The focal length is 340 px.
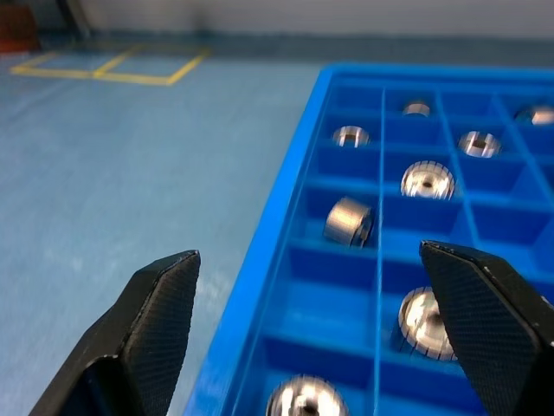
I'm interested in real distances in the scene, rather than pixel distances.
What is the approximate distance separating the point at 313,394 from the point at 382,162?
167mm

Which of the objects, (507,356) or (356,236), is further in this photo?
(356,236)

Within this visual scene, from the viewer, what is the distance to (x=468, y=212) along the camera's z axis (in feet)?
0.679

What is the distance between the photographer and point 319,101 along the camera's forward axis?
11.74 inches

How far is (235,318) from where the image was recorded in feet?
0.480

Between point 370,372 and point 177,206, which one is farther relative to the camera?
point 177,206

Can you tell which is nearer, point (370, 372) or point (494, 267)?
point (494, 267)

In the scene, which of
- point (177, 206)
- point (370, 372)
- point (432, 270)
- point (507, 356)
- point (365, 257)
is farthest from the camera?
point (177, 206)

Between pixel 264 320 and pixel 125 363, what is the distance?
0.344 ft

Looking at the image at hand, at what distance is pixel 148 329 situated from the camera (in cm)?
6.7

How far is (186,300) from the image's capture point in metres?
0.092

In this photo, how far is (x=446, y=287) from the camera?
91 millimetres

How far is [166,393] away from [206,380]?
5.7cm

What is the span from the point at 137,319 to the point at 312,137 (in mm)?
216

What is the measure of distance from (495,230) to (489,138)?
0.326ft

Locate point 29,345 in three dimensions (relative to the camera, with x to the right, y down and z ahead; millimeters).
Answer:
(-149, 81, 205)

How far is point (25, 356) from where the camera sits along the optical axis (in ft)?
0.654

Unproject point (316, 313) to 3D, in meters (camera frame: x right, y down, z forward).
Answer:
(0.023, 0.060, 0.199)

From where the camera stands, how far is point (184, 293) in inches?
3.56

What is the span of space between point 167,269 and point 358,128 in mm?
254

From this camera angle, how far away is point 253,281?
0.160 metres

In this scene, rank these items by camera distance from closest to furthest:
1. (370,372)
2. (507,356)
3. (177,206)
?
(507,356)
(370,372)
(177,206)

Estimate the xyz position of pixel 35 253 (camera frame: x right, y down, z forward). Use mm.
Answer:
(-185, 33, 261)
